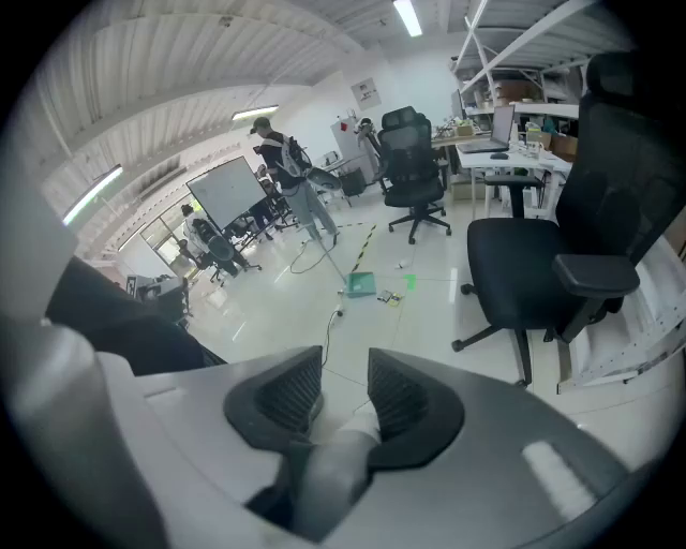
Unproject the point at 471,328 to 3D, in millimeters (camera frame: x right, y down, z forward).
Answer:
(735, 337, 772)

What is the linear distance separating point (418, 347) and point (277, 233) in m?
3.666

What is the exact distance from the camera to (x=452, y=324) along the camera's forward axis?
841mm

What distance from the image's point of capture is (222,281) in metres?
2.990

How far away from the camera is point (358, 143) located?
6.788 ft

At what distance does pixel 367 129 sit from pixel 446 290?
2307 millimetres

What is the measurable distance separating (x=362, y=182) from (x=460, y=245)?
109.87 inches

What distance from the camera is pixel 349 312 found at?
1217 mm

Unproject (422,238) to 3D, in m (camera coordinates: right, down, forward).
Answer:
(0.763, -0.318, 1.480)

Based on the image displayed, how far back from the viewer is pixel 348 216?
2.588 metres

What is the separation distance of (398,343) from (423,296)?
1.250 feet

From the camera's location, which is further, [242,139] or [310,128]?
[242,139]

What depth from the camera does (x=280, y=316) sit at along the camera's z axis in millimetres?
1488

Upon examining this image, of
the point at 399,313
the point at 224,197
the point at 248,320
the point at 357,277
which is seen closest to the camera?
the point at 399,313

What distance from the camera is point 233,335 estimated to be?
1.574 meters

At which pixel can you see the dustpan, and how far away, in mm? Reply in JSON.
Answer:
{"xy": [361, 284], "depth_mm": 1361}

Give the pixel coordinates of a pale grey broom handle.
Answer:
(333, 462)

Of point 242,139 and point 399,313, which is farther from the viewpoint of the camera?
point 242,139

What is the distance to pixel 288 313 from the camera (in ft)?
4.833
